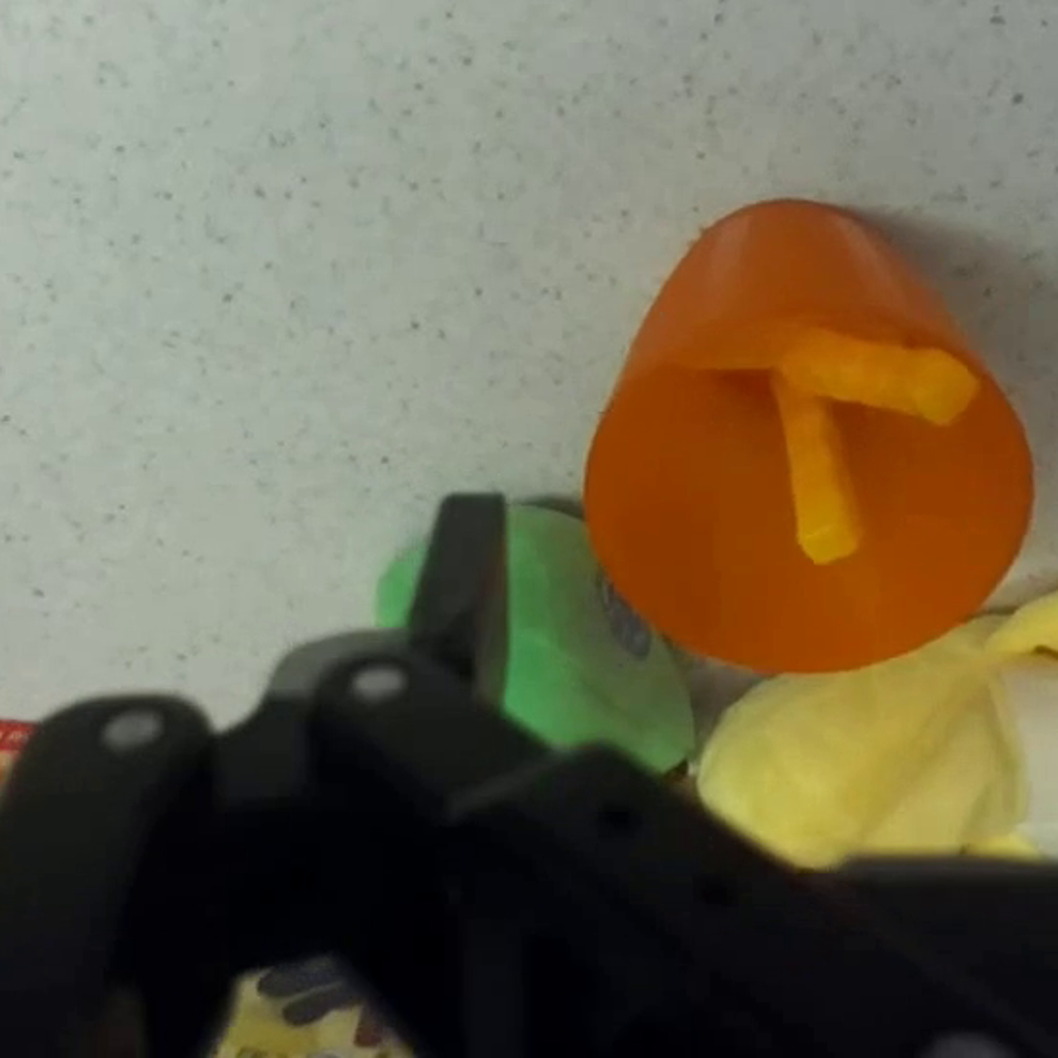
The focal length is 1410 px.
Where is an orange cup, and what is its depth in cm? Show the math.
Location: (791, 272)
Edge pixels: (640, 327), (980, 605)
Size in the image = √((980 - 640)² + (605 - 327)²) = 439 px
Real size ≈ 8.0 cm
Distance = focal length · real size / size in the image = 1410 · 8.0 / 439 = 25.7 cm
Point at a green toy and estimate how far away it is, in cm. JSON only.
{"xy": [593, 680], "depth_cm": 31.2}
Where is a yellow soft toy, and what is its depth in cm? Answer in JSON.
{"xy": [995, 747], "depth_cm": 31.7}
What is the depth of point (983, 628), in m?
0.343
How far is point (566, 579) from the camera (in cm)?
31.7
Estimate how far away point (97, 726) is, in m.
0.108
